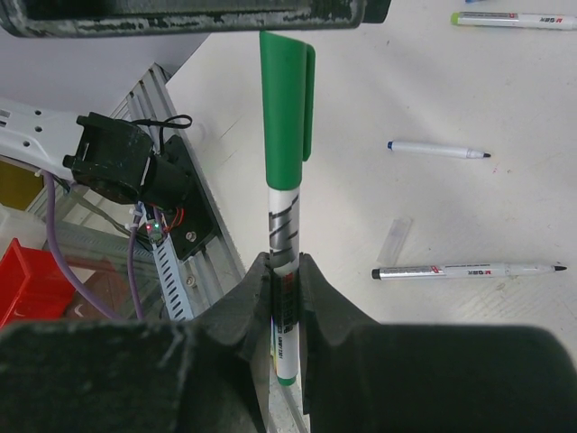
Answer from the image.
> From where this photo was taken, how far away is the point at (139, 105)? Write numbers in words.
sixty-three centimetres
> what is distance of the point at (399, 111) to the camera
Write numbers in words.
thirty-four centimetres
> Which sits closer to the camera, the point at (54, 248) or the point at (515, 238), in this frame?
the point at (515, 238)
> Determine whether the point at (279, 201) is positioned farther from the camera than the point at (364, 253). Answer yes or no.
no
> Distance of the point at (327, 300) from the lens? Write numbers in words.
nine centimetres
